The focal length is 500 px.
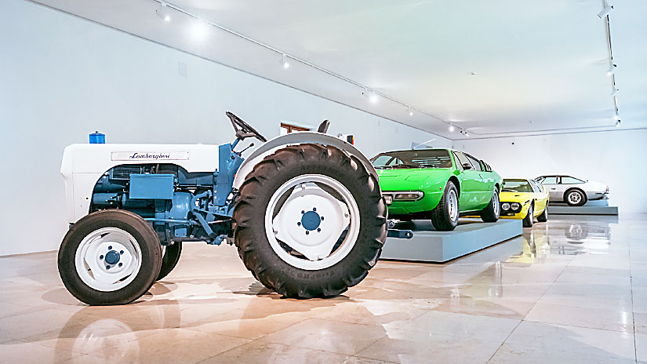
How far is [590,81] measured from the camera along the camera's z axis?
42.0ft

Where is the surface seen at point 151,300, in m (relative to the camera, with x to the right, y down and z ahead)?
(-1.24, 0.85, 3.59)

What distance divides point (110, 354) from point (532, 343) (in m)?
2.07

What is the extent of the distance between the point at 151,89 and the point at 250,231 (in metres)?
6.41

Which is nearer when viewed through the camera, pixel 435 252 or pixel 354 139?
pixel 435 252

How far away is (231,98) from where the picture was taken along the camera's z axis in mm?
10773

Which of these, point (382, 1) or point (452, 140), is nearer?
point (382, 1)

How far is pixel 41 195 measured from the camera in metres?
7.37

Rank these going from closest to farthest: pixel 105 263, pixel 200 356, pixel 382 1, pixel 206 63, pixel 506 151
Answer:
pixel 200 356 < pixel 105 263 < pixel 382 1 < pixel 206 63 < pixel 506 151

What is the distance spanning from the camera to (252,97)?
1141cm

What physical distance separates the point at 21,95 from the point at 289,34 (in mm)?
4298

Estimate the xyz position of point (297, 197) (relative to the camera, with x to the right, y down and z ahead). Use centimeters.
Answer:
(-19, 11, 361)

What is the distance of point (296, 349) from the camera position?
242cm

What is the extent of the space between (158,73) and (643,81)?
38.8ft

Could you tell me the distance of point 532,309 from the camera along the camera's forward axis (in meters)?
3.27

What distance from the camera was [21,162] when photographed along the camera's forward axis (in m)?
7.11

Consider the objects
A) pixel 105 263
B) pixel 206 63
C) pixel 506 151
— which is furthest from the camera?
pixel 506 151

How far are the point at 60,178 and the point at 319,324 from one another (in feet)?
20.5

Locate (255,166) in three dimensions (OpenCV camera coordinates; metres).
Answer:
(-0.48, -0.11, 3.52)

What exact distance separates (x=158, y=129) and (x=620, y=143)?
20625 mm

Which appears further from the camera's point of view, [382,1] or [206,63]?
[206,63]

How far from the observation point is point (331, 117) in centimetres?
1480

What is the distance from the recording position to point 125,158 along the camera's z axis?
3672 mm
